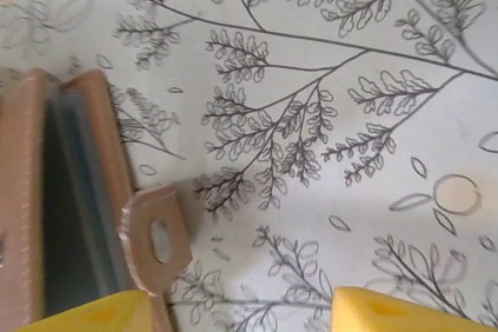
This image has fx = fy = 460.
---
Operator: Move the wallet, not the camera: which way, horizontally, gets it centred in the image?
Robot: right
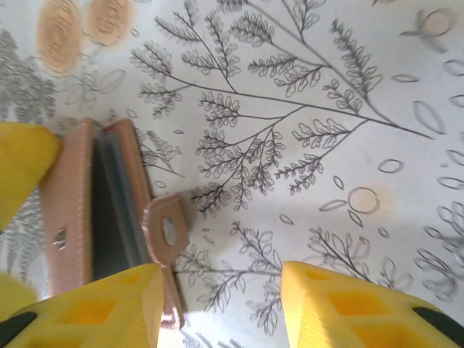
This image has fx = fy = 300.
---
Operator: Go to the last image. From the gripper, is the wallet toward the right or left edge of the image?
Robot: left
